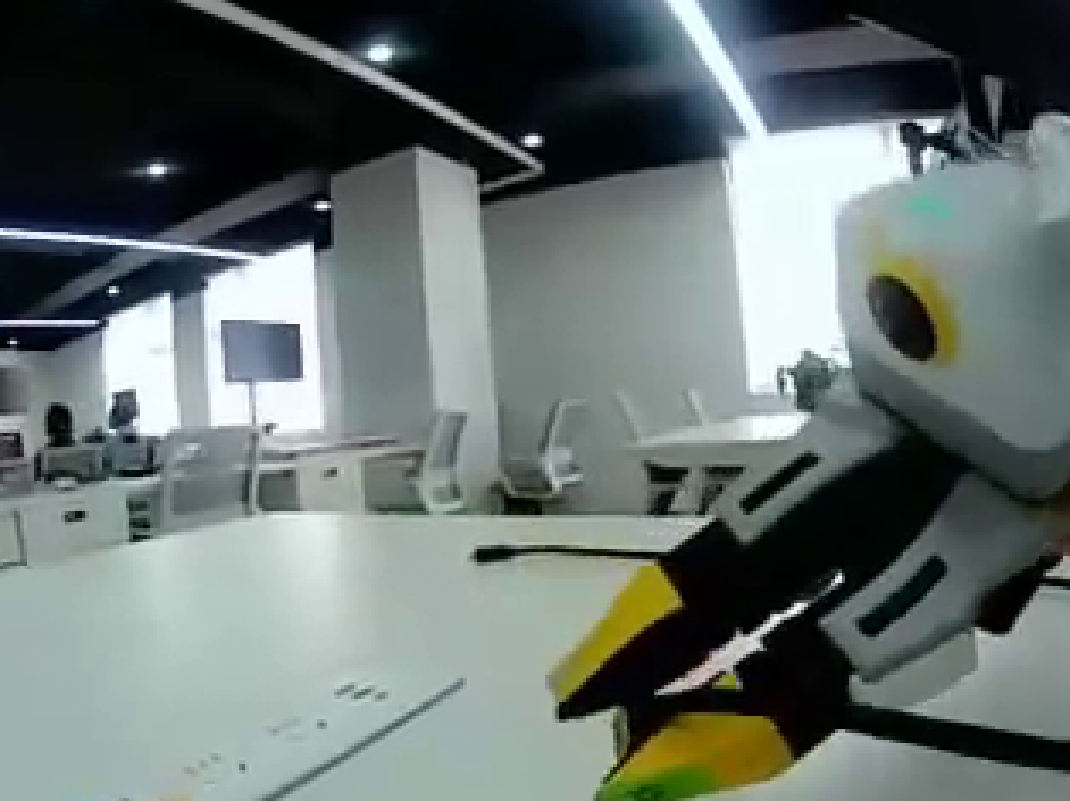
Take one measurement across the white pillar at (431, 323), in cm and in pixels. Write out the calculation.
Actual size ≈ 88.9 cm
Edges: (338, 331), (484, 320)
Size in the image = √((484 − 338)² + (331 − 320)²) = 146 px
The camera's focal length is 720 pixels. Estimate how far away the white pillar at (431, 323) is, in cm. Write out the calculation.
Distance from the camera = focal length × actual size / size in the image = 720 × 88.9 / 146 = 438.4 cm
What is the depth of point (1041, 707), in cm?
20.9
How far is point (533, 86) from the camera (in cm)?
357.8
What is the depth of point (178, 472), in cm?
220.8
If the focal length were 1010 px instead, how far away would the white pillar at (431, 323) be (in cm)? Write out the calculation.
Distance from the camera = focal length × actual size / size in the image = 1010 × 88.9 / 146 = 615.0 cm
